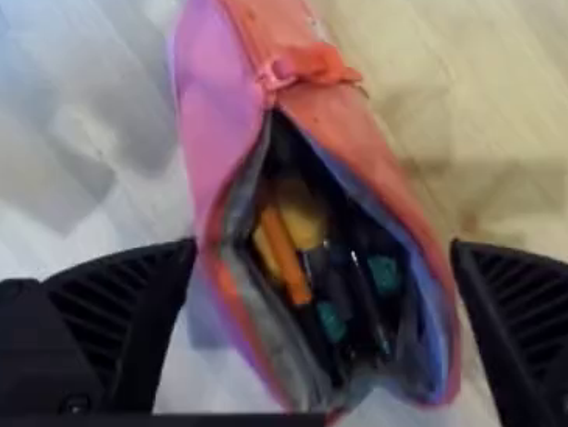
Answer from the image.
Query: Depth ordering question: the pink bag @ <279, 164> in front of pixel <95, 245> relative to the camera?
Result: yep
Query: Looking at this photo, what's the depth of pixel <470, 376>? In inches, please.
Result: about 12 in
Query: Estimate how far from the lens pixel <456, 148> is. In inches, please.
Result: about 12 in
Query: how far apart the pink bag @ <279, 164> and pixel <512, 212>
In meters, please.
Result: about 0.13 m
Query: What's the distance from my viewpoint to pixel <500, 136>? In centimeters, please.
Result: about 30 cm
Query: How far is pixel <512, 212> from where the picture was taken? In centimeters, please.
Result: about 30 cm
